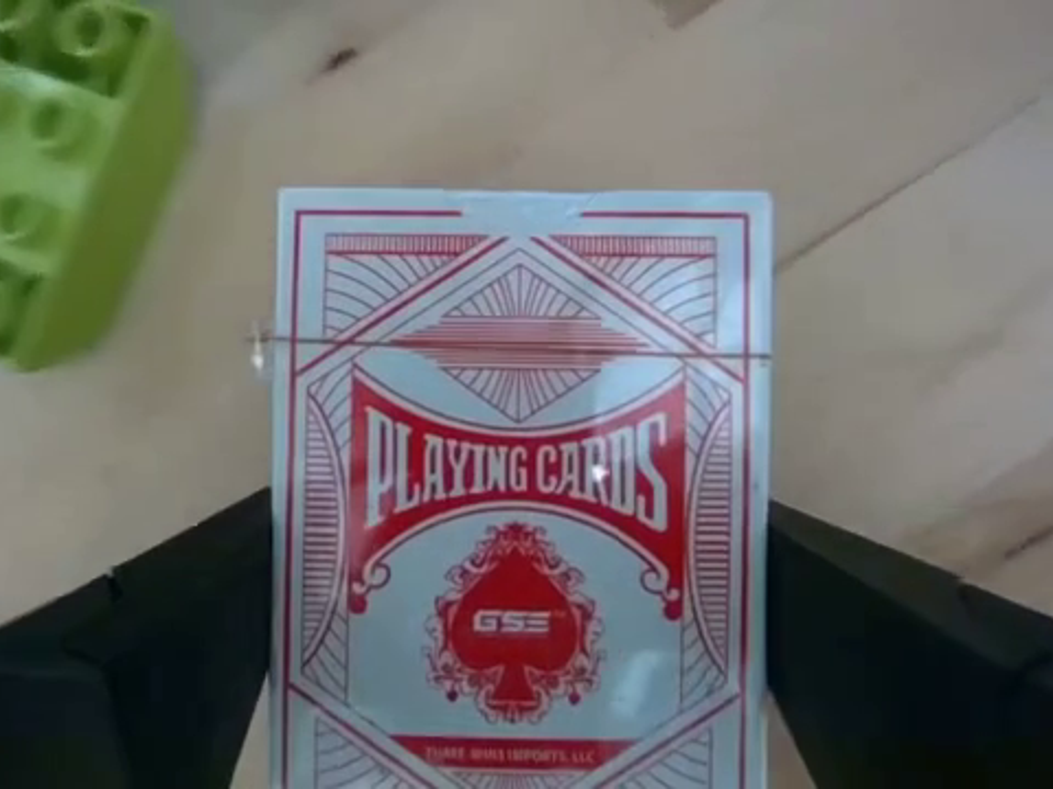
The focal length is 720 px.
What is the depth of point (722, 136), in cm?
11.9
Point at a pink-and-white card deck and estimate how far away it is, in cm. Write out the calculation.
Location: (523, 353)
Opposite edges: (274, 488), (765, 491)
Size in the image = √((765 - 274)² + (491 - 488)²) = 491 px
Real size ≈ 6.2 cm
Distance = focal length × real size / size in the image = 720 × 6.2 / 491 = 9.1 cm
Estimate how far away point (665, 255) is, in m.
0.088
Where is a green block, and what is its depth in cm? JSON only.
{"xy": [40, 183], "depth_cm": 11.7}
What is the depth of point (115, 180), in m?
0.119
